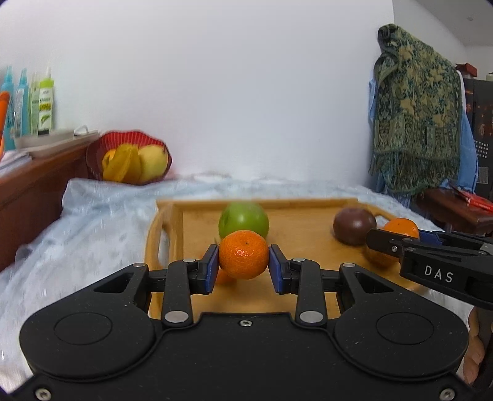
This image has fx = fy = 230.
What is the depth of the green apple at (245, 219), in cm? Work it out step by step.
True size ≈ 5.6 cm
Edge pixels: (219, 220), (268, 219)
Apparent size = √((268 − 219)² + (220 − 219)²) = 49 px
Depth = focal length × true size / apparent size = 230 × 5.6 / 49 = 26.3 cm
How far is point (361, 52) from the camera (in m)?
0.65
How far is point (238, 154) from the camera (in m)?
0.71
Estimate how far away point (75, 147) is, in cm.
42.5
